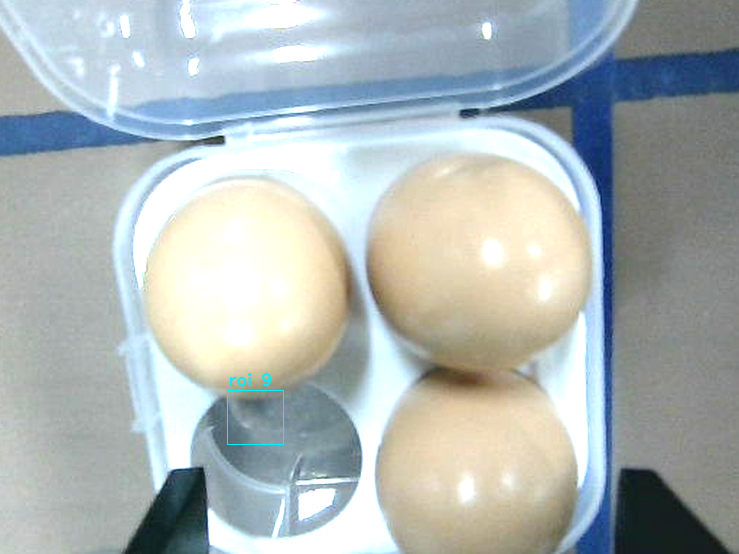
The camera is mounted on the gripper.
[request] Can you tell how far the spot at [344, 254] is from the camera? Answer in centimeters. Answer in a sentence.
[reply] From where the picture was taken, the spot at [344, 254] is about 13.6 centimetres away.
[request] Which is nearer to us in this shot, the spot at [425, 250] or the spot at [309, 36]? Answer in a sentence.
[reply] In the comparison between the spot at [425, 250] and the spot at [309, 36], the closer to the camera is the spot at [425, 250].
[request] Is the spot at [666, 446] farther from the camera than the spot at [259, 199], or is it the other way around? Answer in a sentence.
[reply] Given the spot at [666, 446] and the spot at [259, 199], the farther one from the lens is the spot at [666, 446].
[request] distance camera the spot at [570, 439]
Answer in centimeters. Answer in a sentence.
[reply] The z-distance from the camera to the spot at [570, 439] is 14.0 centimetres.
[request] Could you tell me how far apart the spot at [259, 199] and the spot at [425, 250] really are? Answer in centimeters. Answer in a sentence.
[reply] Between the spot at [259, 199] and the spot at [425, 250], the distance is 3.3 centimetres.
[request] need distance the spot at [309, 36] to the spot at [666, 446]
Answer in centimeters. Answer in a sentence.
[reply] In the real scene, the spot at [309, 36] and the spot at [666, 446] are separated by 14.7 centimetres, point to point.
